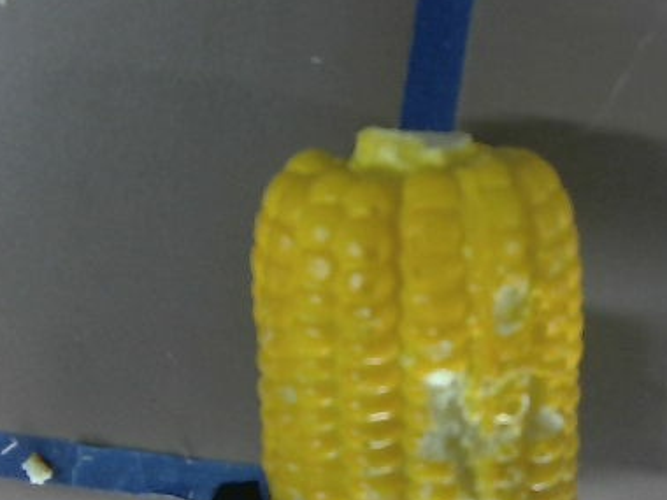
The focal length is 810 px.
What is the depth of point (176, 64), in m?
0.148
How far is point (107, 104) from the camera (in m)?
0.149
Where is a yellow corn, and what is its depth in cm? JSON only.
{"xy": [420, 269], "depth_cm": 11.0}
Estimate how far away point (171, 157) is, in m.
0.151
